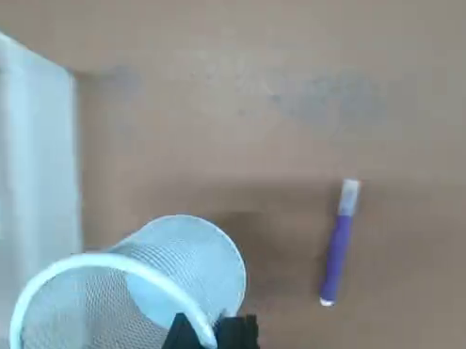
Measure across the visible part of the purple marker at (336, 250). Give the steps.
Real size ≈ 13.2 cm
Edge pixels: (325, 306), (352, 180)
Size in pixels = √((352 - 325)² + (306 - 180)²) = 129 px
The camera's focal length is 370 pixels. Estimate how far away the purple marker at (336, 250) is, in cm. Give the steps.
Distance from the camera = focal length × real size / size in pixels = 370 × 13.2 / 129 = 37.9 cm
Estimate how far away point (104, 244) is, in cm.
38.4
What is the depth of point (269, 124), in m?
0.346
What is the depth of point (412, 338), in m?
0.384
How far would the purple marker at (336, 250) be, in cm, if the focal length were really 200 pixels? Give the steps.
Distance from the camera = focal length × real size / size in pixels = 200 × 13.2 / 129 = 20.5 cm
